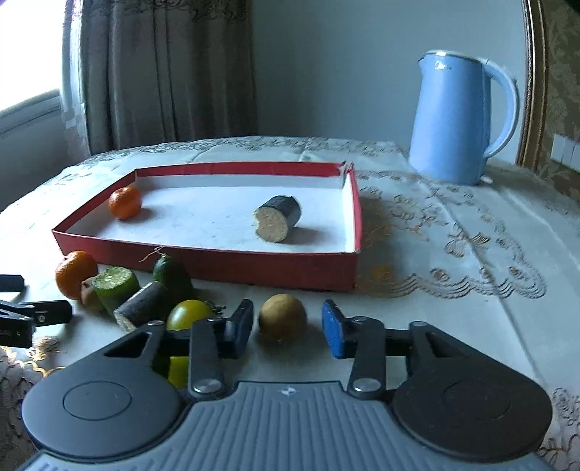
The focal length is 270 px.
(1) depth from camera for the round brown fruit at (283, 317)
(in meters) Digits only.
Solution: 0.148
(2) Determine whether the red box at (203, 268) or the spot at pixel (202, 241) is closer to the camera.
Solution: red box at (203, 268)
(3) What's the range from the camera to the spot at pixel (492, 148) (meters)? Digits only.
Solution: 0.339
